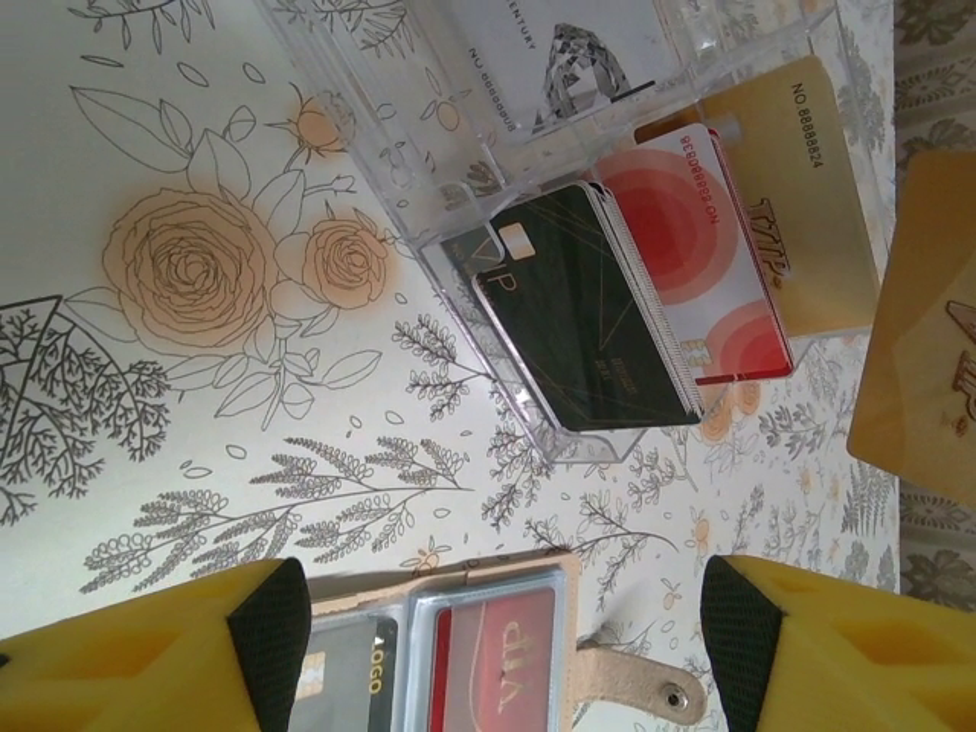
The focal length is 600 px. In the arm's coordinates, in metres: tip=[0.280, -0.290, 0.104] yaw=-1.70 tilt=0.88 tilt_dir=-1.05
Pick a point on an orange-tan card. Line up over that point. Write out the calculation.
Orange-tan card: at (912, 427)
Going straight down, the gripper lands at: (274, 506)
Error right in the picture ≈ 0.124 m
Error up in the picture ≈ 0.018 m
Picture right, in the arm's axes = (cos(yaw), sin(yaw)) = (cos(-1.70), sin(-1.70)) = (-0.129, -0.992)
Picture up, in the arm's axes = (-sin(yaw), cos(yaw)) = (0.992, -0.129)
Move = error right * picture right + error up * picture up = 0.124 * (-0.129, -0.992) + 0.018 * (0.992, -0.129) = (0.002, -0.125) m
New position = tip + move = (0.280, -0.290) + (0.002, -0.125) = (0.282, -0.415) m
Length of the move = sqrt(0.002^2 + (-0.125)^2) = 0.125 m
Lined up before moving (within 0.02 m)? 0.125 >= 0.02, so no
